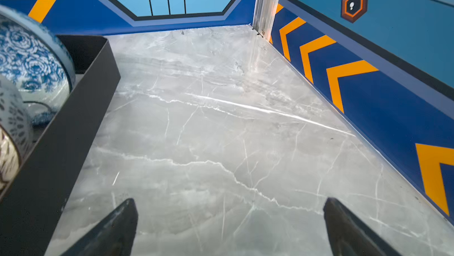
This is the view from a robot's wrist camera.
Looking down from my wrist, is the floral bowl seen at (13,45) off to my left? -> Yes
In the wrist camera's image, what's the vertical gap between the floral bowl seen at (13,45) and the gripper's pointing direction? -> Up: 0.042 meters
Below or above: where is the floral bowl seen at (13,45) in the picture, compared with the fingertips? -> Above
